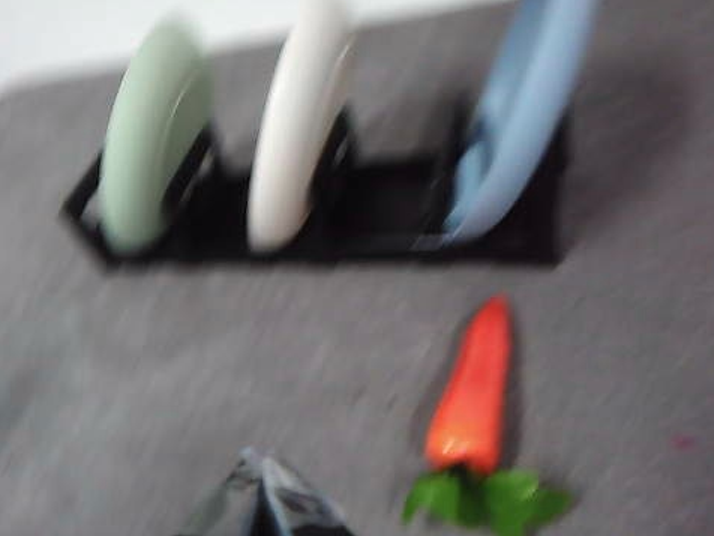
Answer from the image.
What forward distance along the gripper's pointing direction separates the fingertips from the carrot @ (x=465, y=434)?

8.3 in

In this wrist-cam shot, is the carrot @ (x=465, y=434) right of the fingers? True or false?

true

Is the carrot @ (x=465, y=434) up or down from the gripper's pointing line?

down

